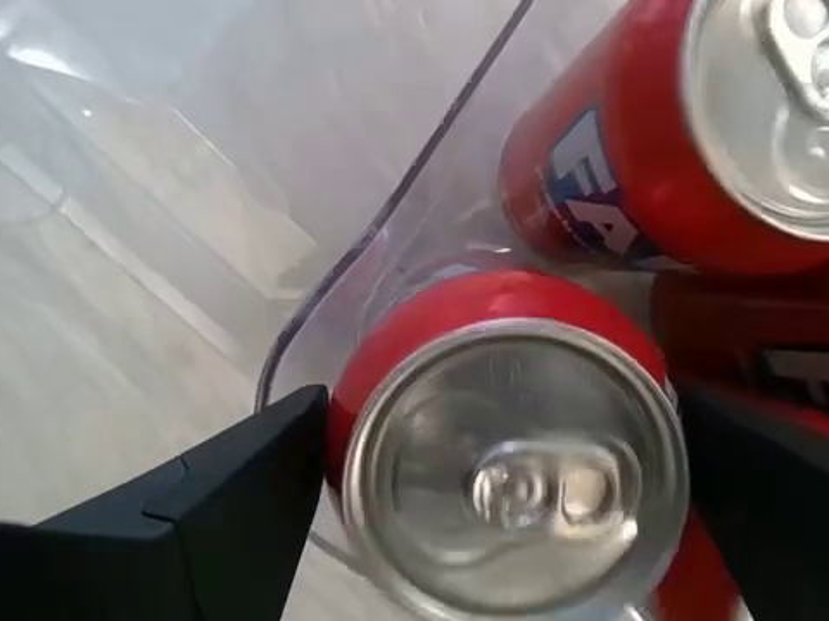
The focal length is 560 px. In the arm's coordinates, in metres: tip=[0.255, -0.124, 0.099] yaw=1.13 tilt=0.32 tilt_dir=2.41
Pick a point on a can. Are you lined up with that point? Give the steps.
Can: at (506, 471)
Spot straight below the gripper: (507, 406)
Error right in the picture ≈ -0.006 m
Error up in the picture ≈ -0.004 m
Picture right, in the arm's axes = (cos(yaw), sin(yaw)) = (cos(1.13), sin(1.13)) = (0.427, 0.904)
Picture up, in the arm's axes = (-sin(yaw), cos(yaw)) = (-0.904, 0.427)
Move = error right × picture right + error up × picture up = -0.006 × (0.427, 0.904) + (-0.004) × (-0.904, 0.427) = (0.001, -0.007) m
Target = tip + move = (0.255, -0.124) + (0.001, -0.007) = (0.256, -0.131) m
Distance to move = √(0.001² + (-0.007)²) = 0.007 m
Lined up (within 0.02 m)? 0.007 < 0.02, so yes
